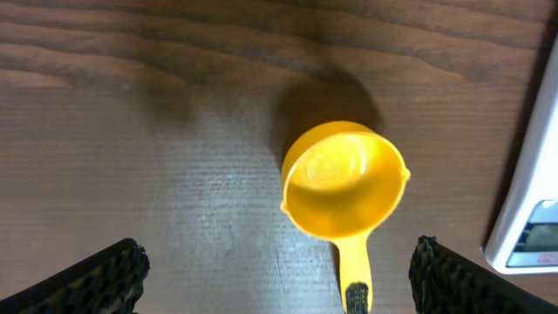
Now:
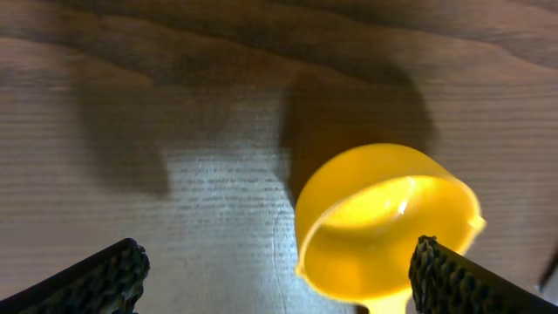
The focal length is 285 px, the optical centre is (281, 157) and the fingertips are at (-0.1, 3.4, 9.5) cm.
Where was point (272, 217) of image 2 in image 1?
[266, 182]
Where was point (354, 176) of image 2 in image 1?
[317, 138]
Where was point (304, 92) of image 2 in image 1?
[287, 90]
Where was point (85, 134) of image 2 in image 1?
[140, 118]
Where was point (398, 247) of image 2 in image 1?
[360, 202]
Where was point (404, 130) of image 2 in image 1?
[359, 116]
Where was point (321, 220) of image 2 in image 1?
[296, 164]
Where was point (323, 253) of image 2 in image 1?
[304, 206]
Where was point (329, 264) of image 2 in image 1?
[308, 213]
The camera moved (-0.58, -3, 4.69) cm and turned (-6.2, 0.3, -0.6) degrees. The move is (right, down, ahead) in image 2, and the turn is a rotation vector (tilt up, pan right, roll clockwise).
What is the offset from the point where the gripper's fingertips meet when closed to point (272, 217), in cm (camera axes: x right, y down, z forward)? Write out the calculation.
Match in image 1: (266, 182)
Lens distortion: small
Without the rotation = (266, 182) rotated by (6.2, -0.3, 0.6) degrees = (264, 151)
Disparity in y = 151 - 217 = -66 px
Pixels from centre = 151 - 157 = -6 px
Depth = (focal length * move down - pixels from centre * move ahead) / disparity = (285 * (-3) - (-6) * 4.69) / (-66) = (-855 - (-28.14)) / (-66) = -826.86 / (-66) = 12.5 cm
Right of the camera = (x - centre x) * depth / focal length = (272 - 281) * 12.5 / 285 = -0.4 cm
Down from the camera = (y - centre y) * depth / focal length = (217 - 157) * 12.5 / 285 = 2.6 cm
Offset = (right, down, depth) - fingertips = (-0.4, 2.6, 12.5) - (-0.1, 3.4, 9.5) = (-0.3, -0.8, 3.0) cm
Between the fingers? no
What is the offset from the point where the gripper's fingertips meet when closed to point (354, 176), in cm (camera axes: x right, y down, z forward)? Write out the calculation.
Match in image 1: (317, 138)
Lens distortion: small
Without the rotation = (317, 138) rotated by (6.2, -0.3, 0.6) degrees = (316, 107)
Disparity in y = 107 - 176 = -69 px
Pixels from centre = 107 - 157 = -50 px
Depth = (focal length * move down - pixels from centre * move ahead) / disparity = (285 * (-3) - (-50) * 4.69) / (-69) = (-855 - (-234.5)) / (-69) = -620.5 / (-69) = 9.0 cm
Right of the camera = (x - centre x) * depth / focal length = (354 - 281) * 9.0 / 285 = 2.3 cm
Down from the camera = (y - centre y) * depth / focal length = (176 - 157) * 9.0 / 285 = 0.6 cm
Offset = (right, down, depth) - fingertips = (2.3, 0.6, 9.0) - (-0.1, 3.4, 9.5) = (2.4, -2.8, -0.5) cm
Between the fingers? no
